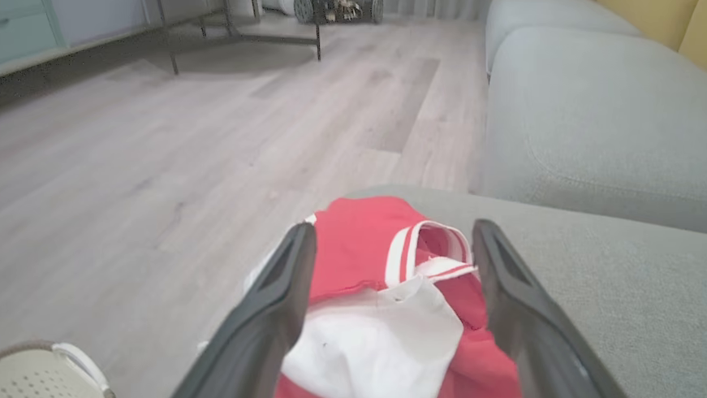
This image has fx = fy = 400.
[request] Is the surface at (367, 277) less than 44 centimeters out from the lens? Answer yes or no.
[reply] yes
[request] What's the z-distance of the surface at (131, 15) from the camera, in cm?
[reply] 201.3 centimeters
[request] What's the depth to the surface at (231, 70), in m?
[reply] 2.021 meters
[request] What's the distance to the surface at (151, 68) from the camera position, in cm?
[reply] 202.2 centimeters
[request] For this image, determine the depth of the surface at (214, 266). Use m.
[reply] 0.882 meters
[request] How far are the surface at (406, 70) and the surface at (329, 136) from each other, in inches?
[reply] 35.0 inches
